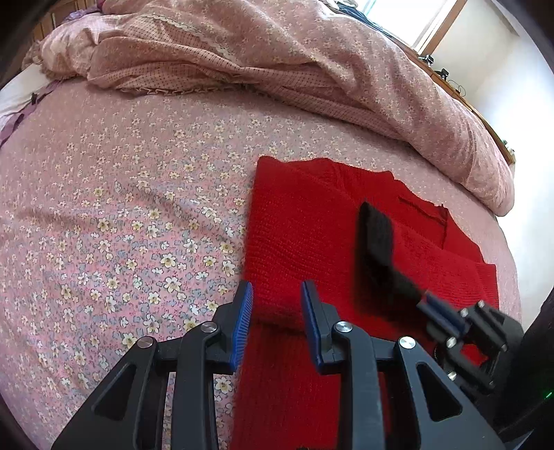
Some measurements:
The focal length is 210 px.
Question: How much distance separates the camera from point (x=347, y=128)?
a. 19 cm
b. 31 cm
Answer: b

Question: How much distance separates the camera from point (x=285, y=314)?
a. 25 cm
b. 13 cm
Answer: b

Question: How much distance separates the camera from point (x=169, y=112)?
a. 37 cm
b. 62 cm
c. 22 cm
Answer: c

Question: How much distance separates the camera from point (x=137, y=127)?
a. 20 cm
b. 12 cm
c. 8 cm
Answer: a

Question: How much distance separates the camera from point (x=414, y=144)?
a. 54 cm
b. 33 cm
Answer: b

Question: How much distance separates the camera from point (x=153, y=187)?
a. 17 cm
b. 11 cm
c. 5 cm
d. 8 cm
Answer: a

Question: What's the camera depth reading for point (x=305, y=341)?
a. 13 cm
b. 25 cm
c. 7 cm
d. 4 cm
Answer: a

